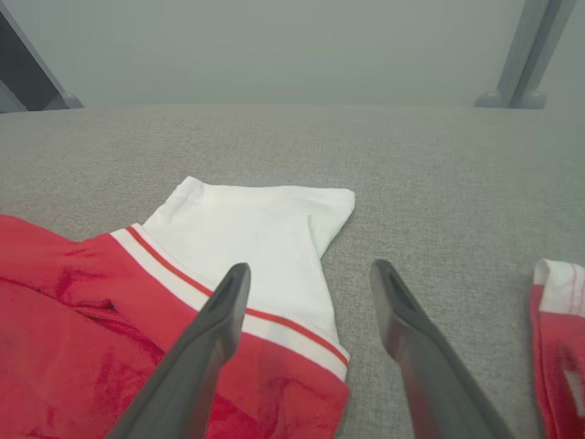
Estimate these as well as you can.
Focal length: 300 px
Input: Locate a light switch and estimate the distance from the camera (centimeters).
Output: not visible
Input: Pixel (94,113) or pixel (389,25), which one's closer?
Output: pixel (94,113)
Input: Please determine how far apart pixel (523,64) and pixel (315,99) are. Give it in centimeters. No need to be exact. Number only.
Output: 36
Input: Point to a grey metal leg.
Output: (526,55)
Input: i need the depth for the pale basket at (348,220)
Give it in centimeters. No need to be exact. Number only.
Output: pale basket not visible
